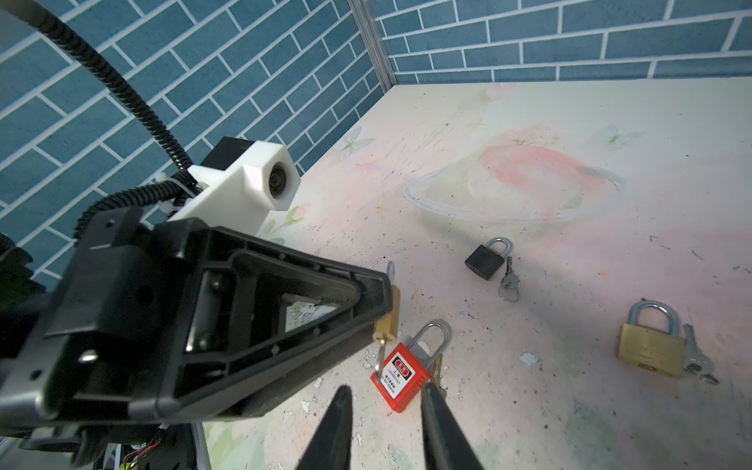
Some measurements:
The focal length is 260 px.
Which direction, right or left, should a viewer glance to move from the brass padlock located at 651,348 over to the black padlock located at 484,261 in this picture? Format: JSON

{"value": "left"}

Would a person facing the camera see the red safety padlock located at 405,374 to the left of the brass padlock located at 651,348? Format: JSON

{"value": "no"}

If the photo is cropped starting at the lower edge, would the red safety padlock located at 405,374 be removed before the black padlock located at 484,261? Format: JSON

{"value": "yes"}

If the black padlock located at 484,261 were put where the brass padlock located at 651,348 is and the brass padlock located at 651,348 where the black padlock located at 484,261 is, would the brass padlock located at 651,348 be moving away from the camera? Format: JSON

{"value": "yes"}

